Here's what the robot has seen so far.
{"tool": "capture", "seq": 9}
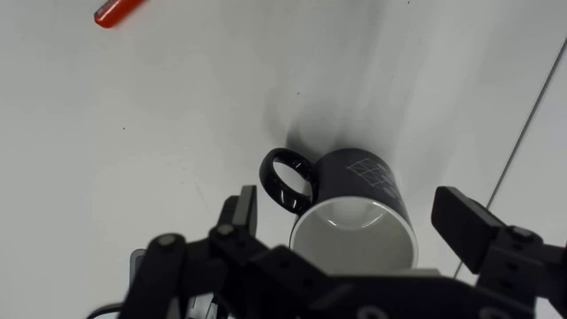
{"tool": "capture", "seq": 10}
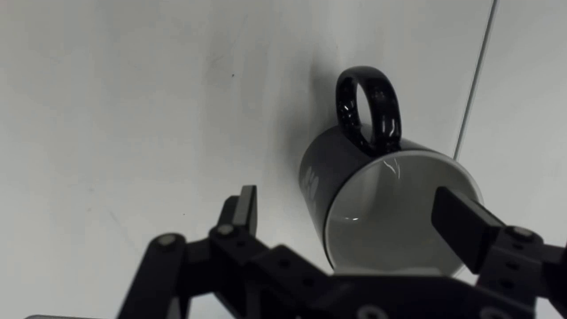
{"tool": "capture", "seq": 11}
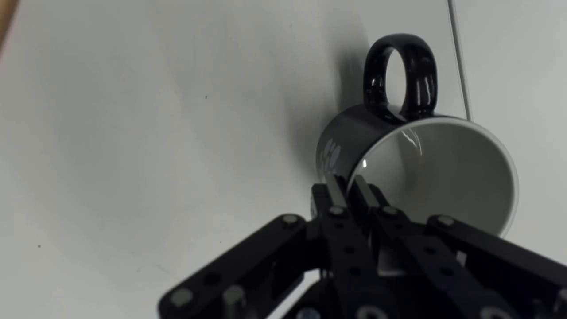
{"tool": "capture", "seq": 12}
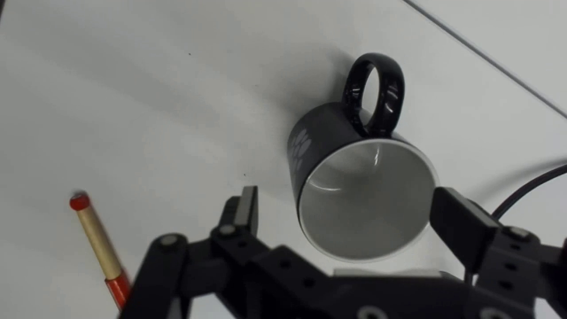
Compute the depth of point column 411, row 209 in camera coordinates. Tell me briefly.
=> The camera depth at point column 411, row 209 is 21.6cm.
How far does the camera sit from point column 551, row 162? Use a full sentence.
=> The image puts point column 551, row 162 at a depth of 29.8cm.
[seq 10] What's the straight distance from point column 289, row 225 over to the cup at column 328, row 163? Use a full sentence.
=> The vector from point column 289, row 225 to the cup at column 328, row 163 has a length of 8.9cm.
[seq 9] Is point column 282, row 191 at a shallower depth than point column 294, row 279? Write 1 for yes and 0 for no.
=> 0
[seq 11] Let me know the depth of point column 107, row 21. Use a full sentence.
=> The distance between the lens and point column 107, row 21 is 21.9cm.
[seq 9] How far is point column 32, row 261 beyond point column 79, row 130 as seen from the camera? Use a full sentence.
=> Point column 32, row 261 is farther from the camera than point column 79, row 130 by 8.0cm.
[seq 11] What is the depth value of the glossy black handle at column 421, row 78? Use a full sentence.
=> The glossy black handle at column 421, row 78 lies at roughly 16.2cm from the camera.
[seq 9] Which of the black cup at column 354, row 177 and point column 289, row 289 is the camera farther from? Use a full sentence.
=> Of the pair the black cup at column 354, row 177 and point column 289, row 289, the one farther out is the black cup at column 354, row 177.
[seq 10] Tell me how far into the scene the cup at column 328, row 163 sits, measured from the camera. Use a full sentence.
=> The camera sees the cup at column 328, row 163 at a depth of 19.6cm.
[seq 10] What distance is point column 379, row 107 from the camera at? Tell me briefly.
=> Measured from the camera, point column 379, row 107 is 16.5cm away.
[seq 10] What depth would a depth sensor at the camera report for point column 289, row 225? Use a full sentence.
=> In camera coordinates, point column 289, row 225 has a depth of 26.4cm.
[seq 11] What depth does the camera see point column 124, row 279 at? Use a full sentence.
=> Along the camera's viewing axis, point column 124, row 279 is 26.5cm out.
